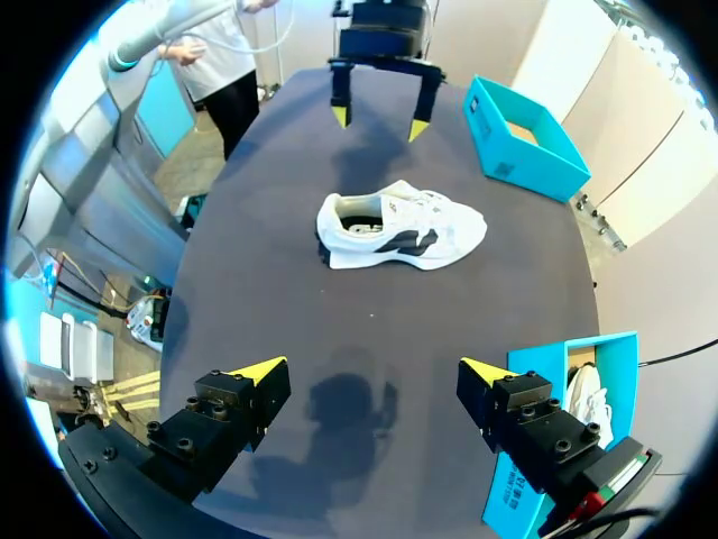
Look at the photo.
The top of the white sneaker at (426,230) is 0.11 m above the table.
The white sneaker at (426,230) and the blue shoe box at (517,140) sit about 0.32 m from each other.
